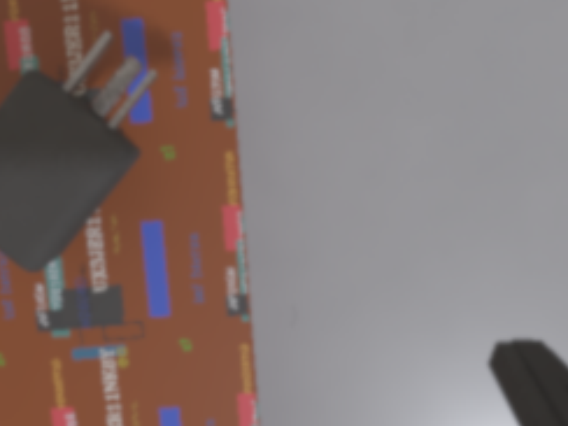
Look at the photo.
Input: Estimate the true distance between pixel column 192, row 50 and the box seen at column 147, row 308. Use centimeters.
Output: 6.8
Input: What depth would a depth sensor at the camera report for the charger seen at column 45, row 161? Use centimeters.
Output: 14.3
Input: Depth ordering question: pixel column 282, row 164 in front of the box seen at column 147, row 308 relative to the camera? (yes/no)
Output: No
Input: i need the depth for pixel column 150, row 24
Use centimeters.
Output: 17.6
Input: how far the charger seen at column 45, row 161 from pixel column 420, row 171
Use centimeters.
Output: 11.8
